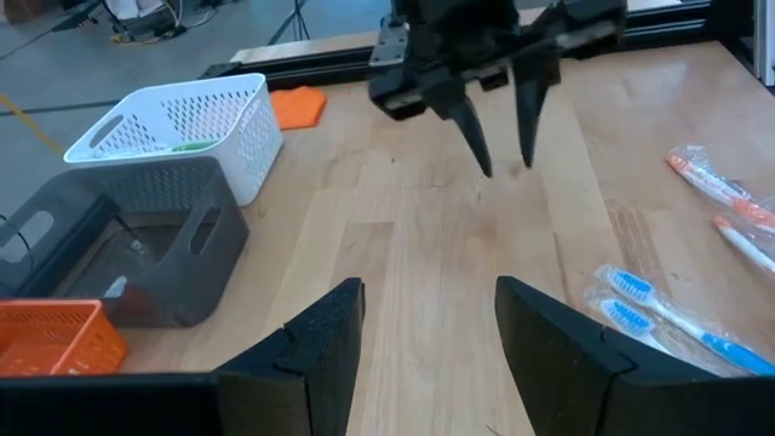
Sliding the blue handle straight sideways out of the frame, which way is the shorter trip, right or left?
right

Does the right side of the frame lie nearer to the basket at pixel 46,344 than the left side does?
no

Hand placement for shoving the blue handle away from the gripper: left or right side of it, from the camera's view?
left

